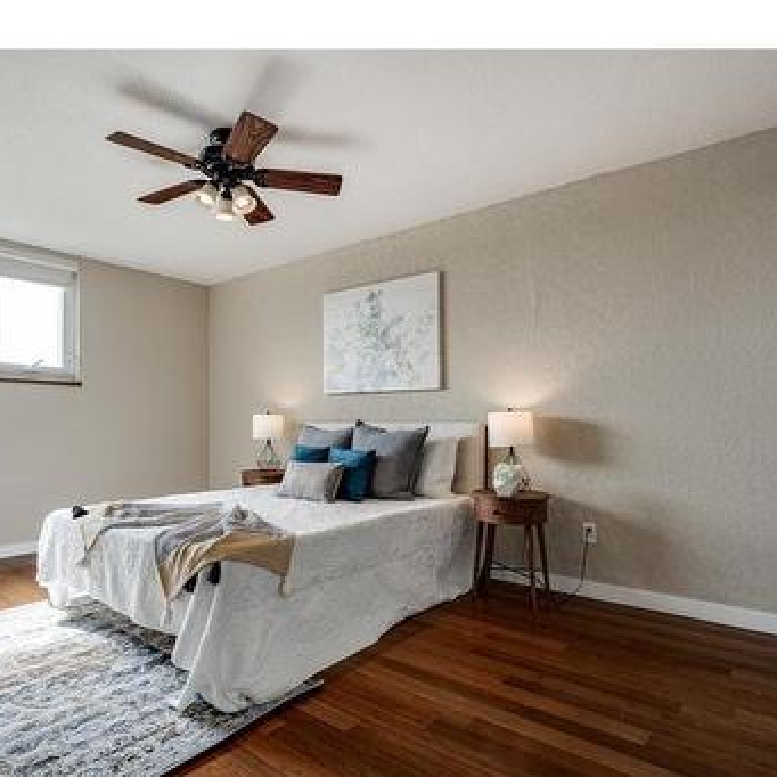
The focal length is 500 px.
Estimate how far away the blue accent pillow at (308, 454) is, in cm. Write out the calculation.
Edge pixels: (292, 452), (329, 456)
Real size ≈ 25.7 cm
Apparent size = √((329 - 292)² + (456 - 452)²) = 37 px
Depth = focal length × real size / apparent size = 500 × 25.7 / 37 = 347.3 cm
